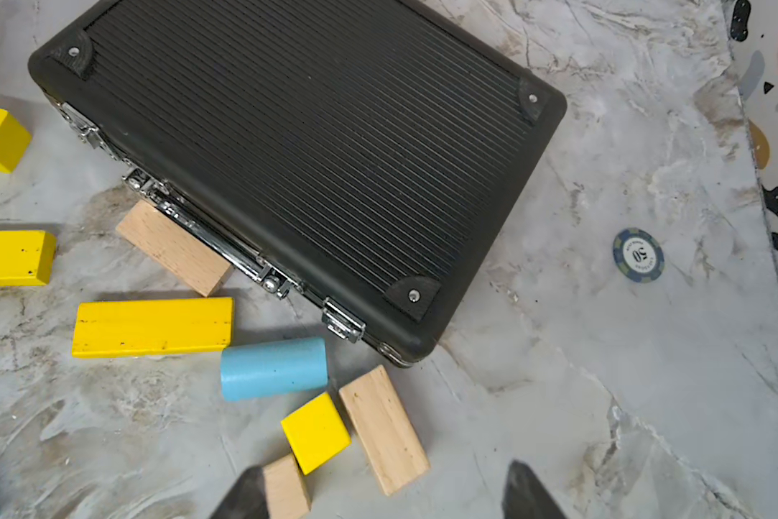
Please tell me how long the chunky yellow block near column 136, row 328 is.
Approx. 3.6 inches.
Please report the distance between the lens and the chunky yellow block near column 136, row 328.
Approx. 11.5 inches.
At what distance from the camera does the yellow cube near column 314, row 429 appear?
Approx. 10.6 inches.
open gripper how much for the yellow cube near column 314, row 429?
Approx. 1.2 inches.
How far from the camera would you say the black case is?
Approx. 12.0 inches.
Not the pixel distance, the real one: how far is the black case near column 309, row 118 from the chunky yellow block near column 136, row 328?
Approx. 6.2 inches.
